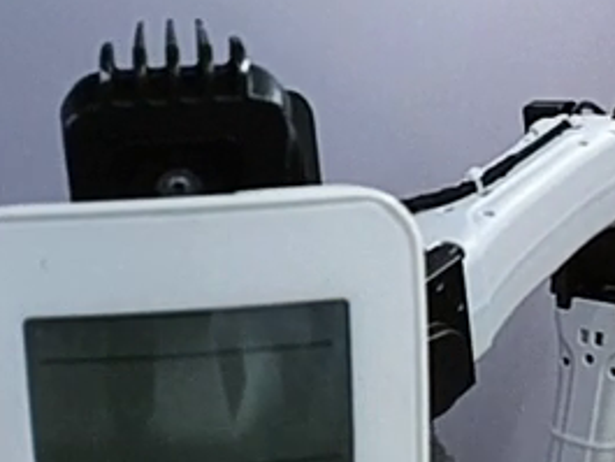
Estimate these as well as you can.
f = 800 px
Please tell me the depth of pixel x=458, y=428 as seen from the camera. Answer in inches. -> approximately 29.4 inches
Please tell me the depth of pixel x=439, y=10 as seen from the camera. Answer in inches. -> approximately 26.2 inches
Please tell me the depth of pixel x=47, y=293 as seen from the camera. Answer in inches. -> approximately 3.3 inches
